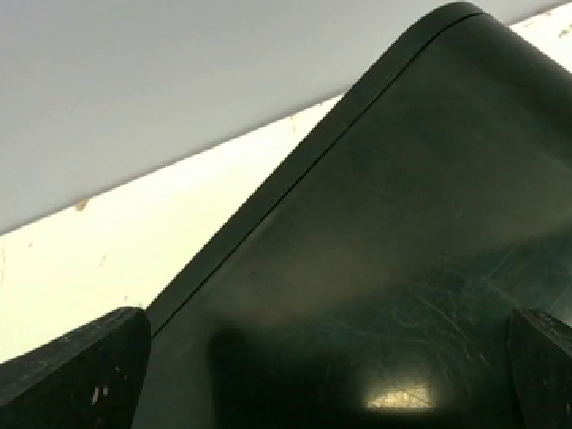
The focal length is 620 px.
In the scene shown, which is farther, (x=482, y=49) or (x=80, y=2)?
(x=80, y=2)

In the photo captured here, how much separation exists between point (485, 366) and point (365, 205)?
5.4 cm

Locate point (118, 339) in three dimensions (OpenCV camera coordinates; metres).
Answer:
(-0.036, 0.027, 0.135)

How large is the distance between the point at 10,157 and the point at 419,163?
0.260 metres

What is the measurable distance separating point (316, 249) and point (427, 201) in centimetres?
3.3

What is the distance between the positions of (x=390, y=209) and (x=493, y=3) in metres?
0.220

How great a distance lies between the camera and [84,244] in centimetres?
40.7

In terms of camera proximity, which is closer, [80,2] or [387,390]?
[387,390]

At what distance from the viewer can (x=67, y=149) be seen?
358 millimetres

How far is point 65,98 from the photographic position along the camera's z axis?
31.9 cm

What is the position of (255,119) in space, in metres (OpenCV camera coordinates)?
(-0.017, -0.056, 0.378)

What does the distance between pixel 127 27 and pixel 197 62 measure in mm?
43

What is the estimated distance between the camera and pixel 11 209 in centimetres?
40.4

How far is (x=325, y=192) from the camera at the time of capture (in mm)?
175

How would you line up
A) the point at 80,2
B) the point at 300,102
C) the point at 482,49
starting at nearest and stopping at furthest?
1. the point at 482,49
2. the point at 80,2
3. the point at 300,102

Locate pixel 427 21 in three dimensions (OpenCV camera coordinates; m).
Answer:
(0.041, -0.056, 0.181)

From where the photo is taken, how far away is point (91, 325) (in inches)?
5.26

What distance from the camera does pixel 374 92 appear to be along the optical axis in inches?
7.02

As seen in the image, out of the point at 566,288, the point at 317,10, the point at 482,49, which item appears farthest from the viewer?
the point at 317,10

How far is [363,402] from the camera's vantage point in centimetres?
15.5

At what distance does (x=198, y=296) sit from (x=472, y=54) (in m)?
0.104

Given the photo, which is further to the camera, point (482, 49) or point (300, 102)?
point (300, 102)

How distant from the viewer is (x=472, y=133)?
0.165 meters
